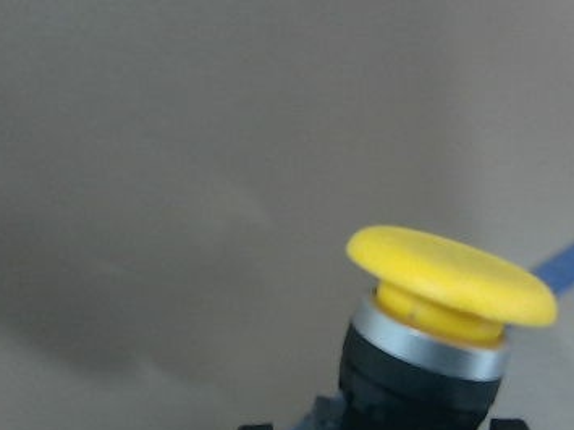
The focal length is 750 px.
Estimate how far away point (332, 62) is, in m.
0.175
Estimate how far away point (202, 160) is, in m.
0.174
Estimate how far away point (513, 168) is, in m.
0.185
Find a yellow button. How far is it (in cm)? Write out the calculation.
Location: (455, 291)
Opposite edges: (348, 251), (543, 326)
Size in pixels = sqrt((543 - 348)^2 + (326 - 251)^2) = 209 px
Physical size: about 3.5 cm
Depth = focal length * physical size / size in pixels = 750 * 3.5 / 209 = 12.6 cm
